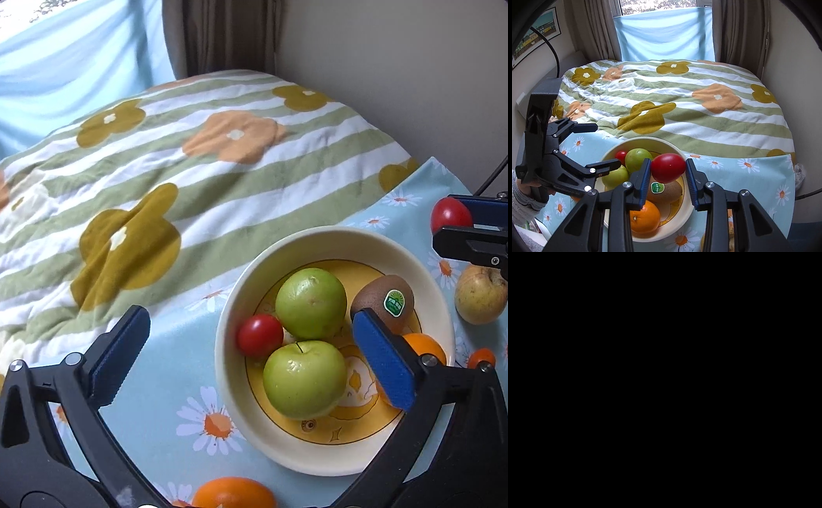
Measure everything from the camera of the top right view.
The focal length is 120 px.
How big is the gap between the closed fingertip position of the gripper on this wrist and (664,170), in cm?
3.0

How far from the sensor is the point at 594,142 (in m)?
0.292

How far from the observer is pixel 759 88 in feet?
2.041

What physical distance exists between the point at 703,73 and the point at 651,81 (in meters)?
0.371

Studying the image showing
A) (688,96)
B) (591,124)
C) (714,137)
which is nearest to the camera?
(591,124)

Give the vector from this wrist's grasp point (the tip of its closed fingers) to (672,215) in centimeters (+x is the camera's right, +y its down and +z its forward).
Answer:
(0.7, 10.6, 3.9)

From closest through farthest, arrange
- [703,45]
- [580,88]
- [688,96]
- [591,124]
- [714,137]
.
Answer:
[591,124]
[714,137]
[688,96]
[580,88]
[703,45]

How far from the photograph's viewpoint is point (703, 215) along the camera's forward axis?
167 millimetres

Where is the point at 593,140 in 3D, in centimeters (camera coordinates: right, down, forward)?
(-21.2, 2.3, 29.5)

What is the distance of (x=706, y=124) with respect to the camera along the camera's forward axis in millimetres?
507

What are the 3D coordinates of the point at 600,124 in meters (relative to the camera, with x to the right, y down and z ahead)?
(-0.374, -0.044, 0.594)

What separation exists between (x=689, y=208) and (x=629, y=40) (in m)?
1.582

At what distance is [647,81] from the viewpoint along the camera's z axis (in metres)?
0.766

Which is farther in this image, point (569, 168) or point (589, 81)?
point (589, 81)

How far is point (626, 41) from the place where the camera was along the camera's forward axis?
105.6cm

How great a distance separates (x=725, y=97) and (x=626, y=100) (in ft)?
1.931

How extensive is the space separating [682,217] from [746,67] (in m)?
1.350

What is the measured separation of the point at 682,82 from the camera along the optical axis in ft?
2.350

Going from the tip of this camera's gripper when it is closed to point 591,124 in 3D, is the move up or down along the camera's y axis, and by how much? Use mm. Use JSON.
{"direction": "up", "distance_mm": 52}

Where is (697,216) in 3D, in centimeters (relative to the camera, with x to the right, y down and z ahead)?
(5.2, 14.9, 16.7)

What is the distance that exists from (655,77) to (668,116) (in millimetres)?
426

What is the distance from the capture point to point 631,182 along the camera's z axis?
0.075 metres

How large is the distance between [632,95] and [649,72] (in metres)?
0.274

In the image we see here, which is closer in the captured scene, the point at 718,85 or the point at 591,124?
the point at 591,124

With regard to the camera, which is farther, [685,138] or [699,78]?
[699,78]

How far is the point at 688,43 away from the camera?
1.005 m

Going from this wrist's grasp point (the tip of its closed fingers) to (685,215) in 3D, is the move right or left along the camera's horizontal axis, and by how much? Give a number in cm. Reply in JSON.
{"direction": "right", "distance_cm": 2.6}
